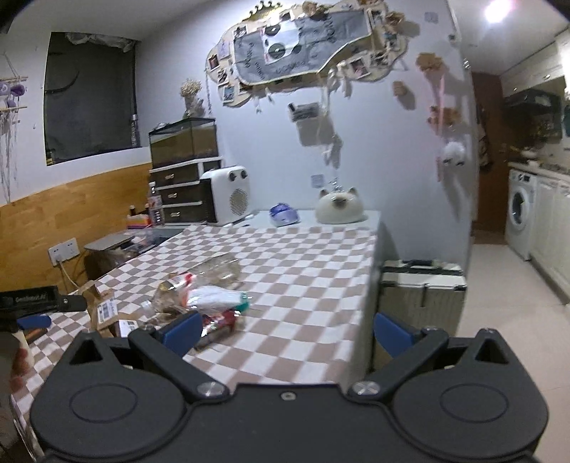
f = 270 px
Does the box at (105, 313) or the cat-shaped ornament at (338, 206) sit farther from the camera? the cat-shaped ornament
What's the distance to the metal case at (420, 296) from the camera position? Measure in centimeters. approximately 87.2 cm
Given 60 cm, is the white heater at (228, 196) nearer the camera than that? no
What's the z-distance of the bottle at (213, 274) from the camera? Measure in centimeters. approximately 51.5 cm
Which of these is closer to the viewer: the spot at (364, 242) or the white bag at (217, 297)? the white bag at (217, 297)
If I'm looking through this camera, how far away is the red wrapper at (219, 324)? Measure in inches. approximately 15.5 in
